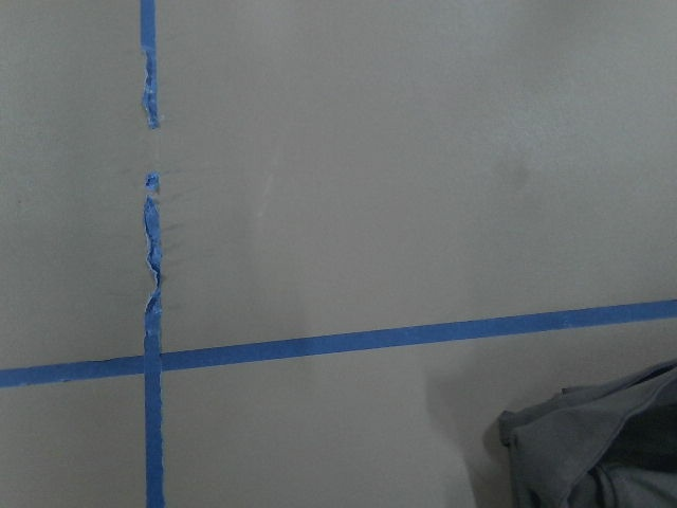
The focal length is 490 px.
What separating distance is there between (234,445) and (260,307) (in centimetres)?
7.6

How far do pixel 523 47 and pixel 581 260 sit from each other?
0.473ft

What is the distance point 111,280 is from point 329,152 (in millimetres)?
151

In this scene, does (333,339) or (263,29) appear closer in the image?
(333,339)

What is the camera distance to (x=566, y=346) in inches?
10.89

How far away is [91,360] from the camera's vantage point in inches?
10.99

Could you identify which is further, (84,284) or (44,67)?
(44,67)

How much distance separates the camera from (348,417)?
10.62 inches

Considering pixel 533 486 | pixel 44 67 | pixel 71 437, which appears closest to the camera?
pixel 533 486

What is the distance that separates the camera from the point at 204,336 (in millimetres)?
281

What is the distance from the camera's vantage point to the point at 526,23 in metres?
0.32

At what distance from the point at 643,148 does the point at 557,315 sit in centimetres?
12.0

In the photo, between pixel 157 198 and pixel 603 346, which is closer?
pixel 603 346

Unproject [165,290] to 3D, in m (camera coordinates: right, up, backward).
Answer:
(-0.101, -0.020, -0.287)

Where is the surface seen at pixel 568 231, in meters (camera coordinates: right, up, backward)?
(0.136, 0.015, -0.291)

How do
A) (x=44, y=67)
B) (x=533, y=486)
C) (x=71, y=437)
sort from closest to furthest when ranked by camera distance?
(x=533, y=486)
(x=71, y=437)
(x=44, y=67)

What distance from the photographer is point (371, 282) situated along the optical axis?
28.6 cm

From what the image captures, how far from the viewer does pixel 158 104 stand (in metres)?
0.31

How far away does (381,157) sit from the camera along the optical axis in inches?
11.96

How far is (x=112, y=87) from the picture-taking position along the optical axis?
31.8 centimetres

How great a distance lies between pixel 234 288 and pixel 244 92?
12.7 cm

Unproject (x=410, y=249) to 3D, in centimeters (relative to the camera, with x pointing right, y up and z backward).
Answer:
(4.2, 0.5, -29.0)

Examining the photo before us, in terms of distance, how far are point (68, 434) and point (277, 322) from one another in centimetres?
13.0
